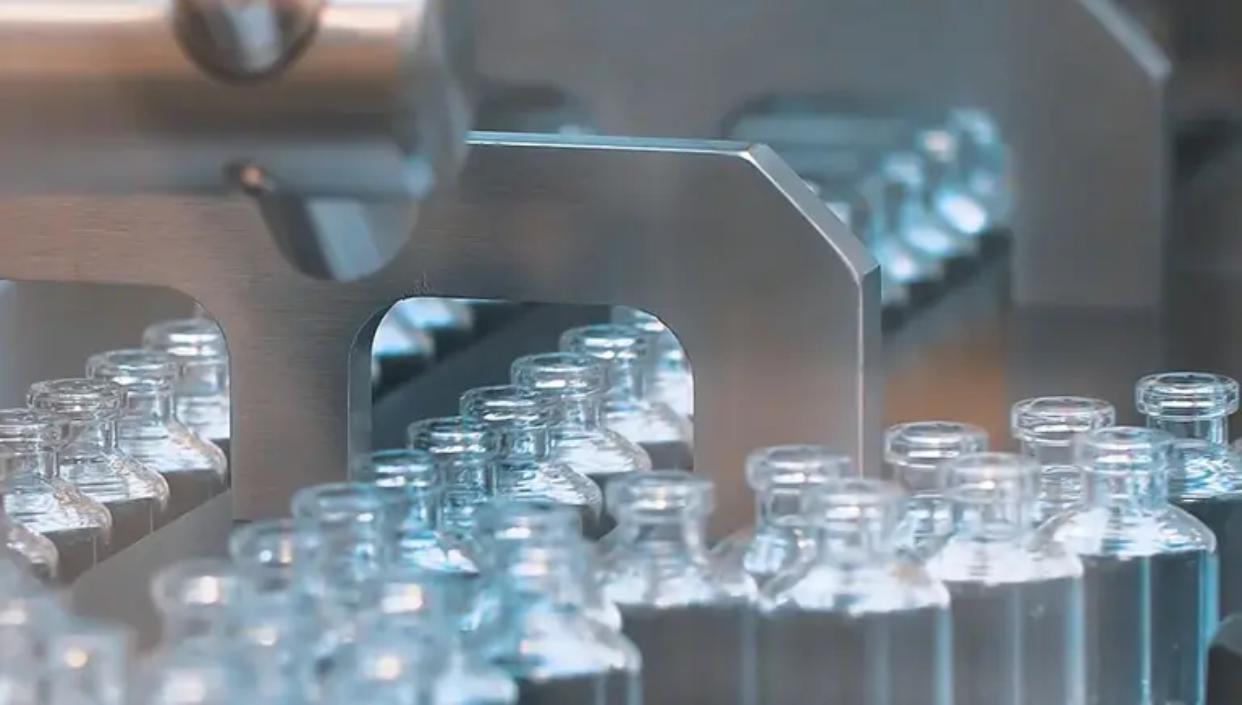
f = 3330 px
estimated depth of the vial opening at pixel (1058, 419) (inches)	26.0
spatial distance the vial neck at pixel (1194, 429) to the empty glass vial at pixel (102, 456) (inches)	8.7
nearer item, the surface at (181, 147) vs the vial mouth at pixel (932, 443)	surface at (181, 147)
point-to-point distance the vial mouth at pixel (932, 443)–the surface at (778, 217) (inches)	2.1
